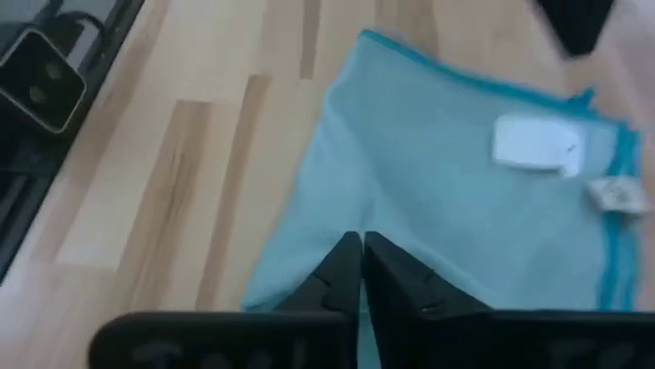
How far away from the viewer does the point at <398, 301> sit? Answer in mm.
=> 73 mm.
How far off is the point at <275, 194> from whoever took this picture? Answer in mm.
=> I'd estimate 188 mm.
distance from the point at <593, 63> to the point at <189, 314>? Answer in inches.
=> Around 12 in.
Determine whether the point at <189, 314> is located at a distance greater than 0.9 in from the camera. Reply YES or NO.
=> YES
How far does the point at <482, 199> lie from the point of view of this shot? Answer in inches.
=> It's about 7 in away.
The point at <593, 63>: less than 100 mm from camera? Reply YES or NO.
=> NO
